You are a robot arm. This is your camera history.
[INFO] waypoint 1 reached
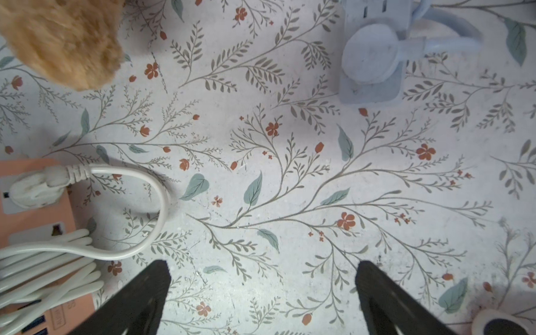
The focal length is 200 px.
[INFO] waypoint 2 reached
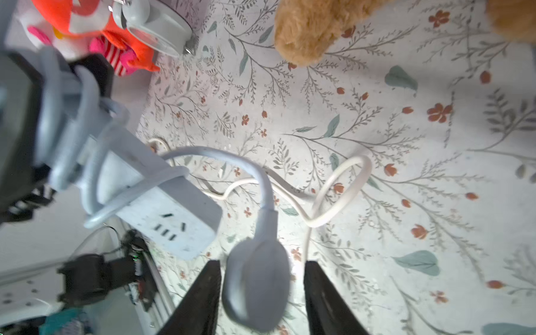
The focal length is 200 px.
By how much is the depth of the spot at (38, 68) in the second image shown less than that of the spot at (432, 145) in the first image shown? 8.6 centimetres
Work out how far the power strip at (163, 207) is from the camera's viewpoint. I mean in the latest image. 13.6 centimetres
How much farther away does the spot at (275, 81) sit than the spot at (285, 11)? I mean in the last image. 13.3 centimetres
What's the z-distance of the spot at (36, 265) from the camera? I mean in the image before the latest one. 16.4 centimetres
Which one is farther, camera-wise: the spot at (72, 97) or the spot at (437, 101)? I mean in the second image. The spot at (437, 101)
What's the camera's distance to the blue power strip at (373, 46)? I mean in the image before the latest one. 13.4 centimetres
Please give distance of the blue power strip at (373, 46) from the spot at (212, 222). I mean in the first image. 19.5 centimetres
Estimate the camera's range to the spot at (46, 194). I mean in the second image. 16.5 centimetres
